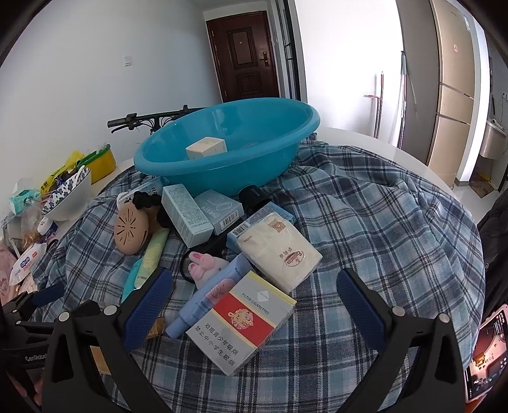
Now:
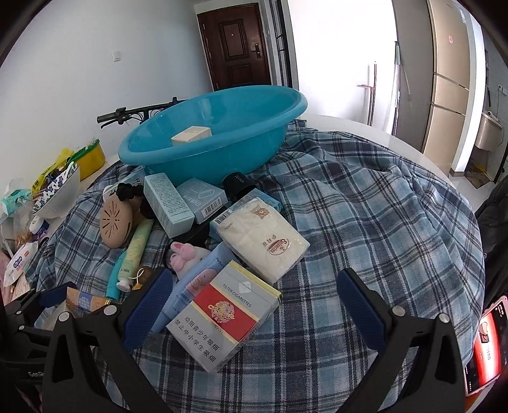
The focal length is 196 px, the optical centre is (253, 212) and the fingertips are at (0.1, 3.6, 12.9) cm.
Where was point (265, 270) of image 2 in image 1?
[282, 280]
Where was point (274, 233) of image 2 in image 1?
[290, 246]
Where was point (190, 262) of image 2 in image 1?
[209, 272]
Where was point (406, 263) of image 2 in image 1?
[411, 274]
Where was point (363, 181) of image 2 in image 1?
[372, 196]
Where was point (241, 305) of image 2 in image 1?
[259, 312]
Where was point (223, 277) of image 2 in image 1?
[242, 287]
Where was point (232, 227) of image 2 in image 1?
[251, 239]
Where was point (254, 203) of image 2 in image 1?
[271, 217]
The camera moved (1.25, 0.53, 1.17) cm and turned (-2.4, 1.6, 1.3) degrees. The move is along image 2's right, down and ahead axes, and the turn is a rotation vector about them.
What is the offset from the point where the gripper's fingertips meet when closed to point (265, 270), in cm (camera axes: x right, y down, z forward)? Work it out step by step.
Same point in image 1: (282, 280)
Lens distortion: too large to triangulate
Depth by eye ~ 16.1 cm
Right of the camera ~ 1.1 cm
Down from the camera ~ 4.9 cm
Offset = (right, down, depth) - fingertips = (1.1, 4.9, 16.1) - (0.1, 3.6, 12.9) = (1.0, 1.3, 3.2) cm
Between the fingers? no
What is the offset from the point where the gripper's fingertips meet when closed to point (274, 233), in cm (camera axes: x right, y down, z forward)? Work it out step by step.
Same point in image 1: (290, 246)
Lens distortion: small
Corrected for the turn = (290, 246) rotated by (2.4, -1.6, -1.3) degrees = (285, 237)
Disparity in x = 285 - 274 = 11 px
Pixels from centre = 285 - 253 = 32 px
Depth = (focal length * move right - pixels from centre * move ahead) / disparity = (196 * 1.25 - 32 * 1.17) / 11 = (245 - 37.44) / 11 = 207.56 / 11 = 18.9 cm
Right of the camera = (x - centre x) * depth / focal length = (274 - 253) * 18.9 / 196 = 2.0 cm
Down from the camera = (y - centre y) * depth / focal length = (233 - 212) * 18.9 / 196 = 2.0 cm
Offset = (right, down, depth) - fingertips = (2.0, 2.0, 18.9) - (0.1, 3.6, 12.9) = (1.9, -1.6, 6.0) cm
Between the fingers? no
